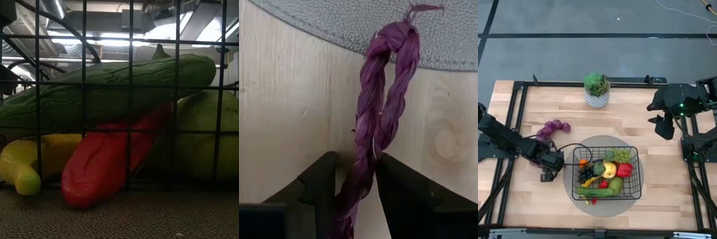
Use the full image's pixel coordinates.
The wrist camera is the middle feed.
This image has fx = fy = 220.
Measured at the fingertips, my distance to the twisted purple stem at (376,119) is 2.6 centimeters.
